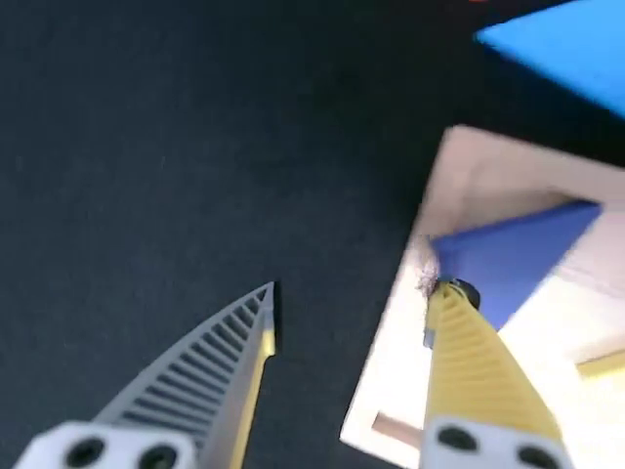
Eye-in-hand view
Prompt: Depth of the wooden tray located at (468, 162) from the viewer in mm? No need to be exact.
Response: 121

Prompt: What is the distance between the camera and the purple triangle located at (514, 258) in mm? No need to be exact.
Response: 124

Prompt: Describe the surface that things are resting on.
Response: A dark, nearly black surface

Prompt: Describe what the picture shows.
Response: A gripper with one gray and one yellow finger is over a dark surface, with the yellow finger at a dark blue triangular piece on a pale board and a bright blue piece nearby.

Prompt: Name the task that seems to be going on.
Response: Handling a shape puzzle piece

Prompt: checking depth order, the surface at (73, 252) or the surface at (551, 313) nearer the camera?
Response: surface at (551, 313)

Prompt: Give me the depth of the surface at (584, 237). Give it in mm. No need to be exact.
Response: 121

